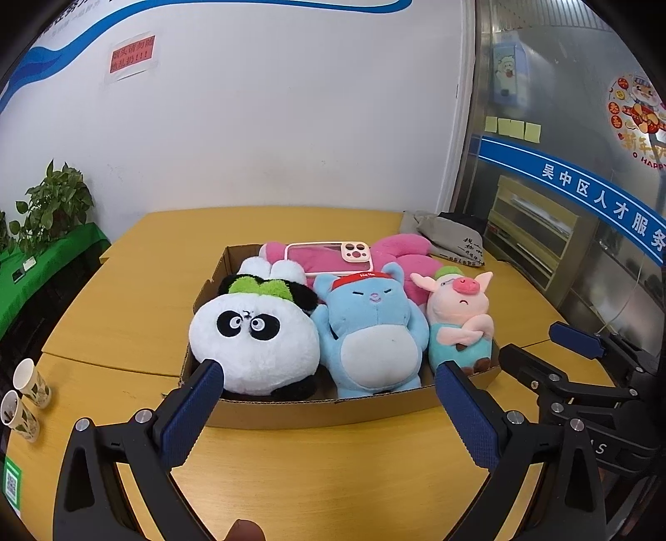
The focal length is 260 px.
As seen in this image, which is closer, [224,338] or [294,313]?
[224,338]

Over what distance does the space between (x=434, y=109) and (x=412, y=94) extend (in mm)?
118

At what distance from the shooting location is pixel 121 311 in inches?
16.07

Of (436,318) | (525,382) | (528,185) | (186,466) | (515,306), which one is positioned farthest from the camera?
(528,185)

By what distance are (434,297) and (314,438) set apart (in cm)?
26.0

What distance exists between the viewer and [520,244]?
75.3 centimetres

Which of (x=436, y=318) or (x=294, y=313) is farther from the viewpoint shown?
(x=436, y=318)

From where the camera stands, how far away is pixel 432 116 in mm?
833

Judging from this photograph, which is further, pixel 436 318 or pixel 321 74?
pixel 321 74

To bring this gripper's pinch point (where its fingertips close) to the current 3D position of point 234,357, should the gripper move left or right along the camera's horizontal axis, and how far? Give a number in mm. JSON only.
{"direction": "left", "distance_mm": 100}

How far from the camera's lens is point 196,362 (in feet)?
0.931

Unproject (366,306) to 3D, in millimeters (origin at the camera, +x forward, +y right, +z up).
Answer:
(321, 47, -24)

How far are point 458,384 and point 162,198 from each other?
1141 millimetres

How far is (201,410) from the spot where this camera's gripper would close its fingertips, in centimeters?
7.0

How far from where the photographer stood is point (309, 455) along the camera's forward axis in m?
0.262

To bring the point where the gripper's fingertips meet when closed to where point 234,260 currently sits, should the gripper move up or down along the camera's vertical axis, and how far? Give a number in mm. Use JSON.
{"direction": "up", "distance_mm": 89}

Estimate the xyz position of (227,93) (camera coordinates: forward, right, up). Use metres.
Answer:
(0.680, -0.368, 0.702)

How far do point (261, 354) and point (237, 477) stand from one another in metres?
0.157

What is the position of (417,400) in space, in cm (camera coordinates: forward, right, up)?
(28.8, 11.2, -14.3)

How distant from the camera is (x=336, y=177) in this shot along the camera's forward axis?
951 mm

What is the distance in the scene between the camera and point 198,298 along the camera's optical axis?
13.87 inches

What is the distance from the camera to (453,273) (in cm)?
37.6

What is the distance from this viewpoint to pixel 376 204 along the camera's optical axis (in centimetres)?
104.4

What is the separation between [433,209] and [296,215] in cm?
64.9

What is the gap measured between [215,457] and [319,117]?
1009 millimetres

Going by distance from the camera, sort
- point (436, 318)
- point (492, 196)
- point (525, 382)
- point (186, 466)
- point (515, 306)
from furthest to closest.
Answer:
point (492, 196)
point (515, 306)
point (436, 318)
point (186, 466)
point (525, 382)

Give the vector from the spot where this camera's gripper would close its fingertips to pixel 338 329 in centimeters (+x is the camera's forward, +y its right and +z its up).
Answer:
(20.2, 1.2, -2.1)
